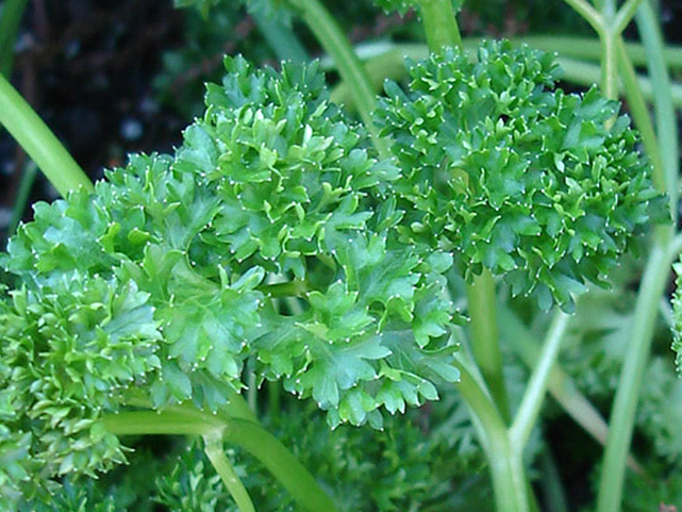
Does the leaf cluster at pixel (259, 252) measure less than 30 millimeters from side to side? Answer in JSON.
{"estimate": false}
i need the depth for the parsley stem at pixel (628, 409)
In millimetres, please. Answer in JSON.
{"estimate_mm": 364}
